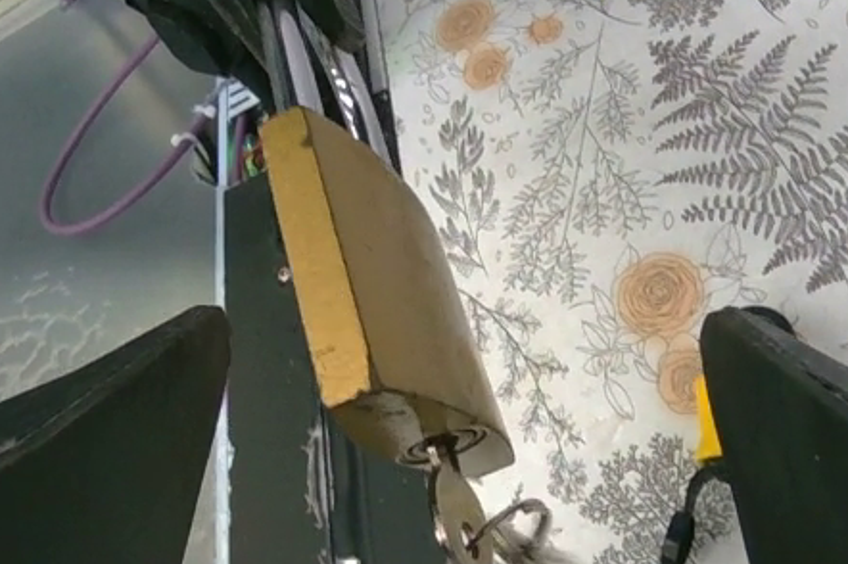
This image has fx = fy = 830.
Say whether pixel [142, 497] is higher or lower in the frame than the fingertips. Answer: Lower
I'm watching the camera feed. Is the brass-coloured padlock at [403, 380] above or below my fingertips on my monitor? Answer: Below
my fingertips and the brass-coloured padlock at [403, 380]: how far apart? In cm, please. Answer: Approximately 3.4 centimetres
